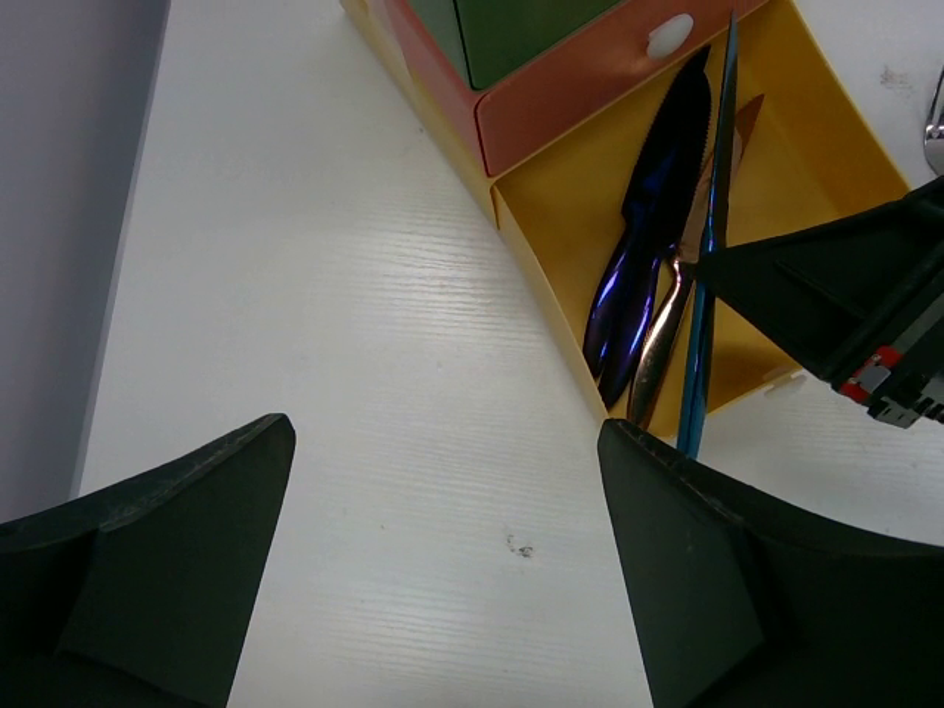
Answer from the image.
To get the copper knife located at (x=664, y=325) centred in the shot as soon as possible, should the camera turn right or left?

right

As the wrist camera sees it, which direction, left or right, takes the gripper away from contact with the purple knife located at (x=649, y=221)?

left

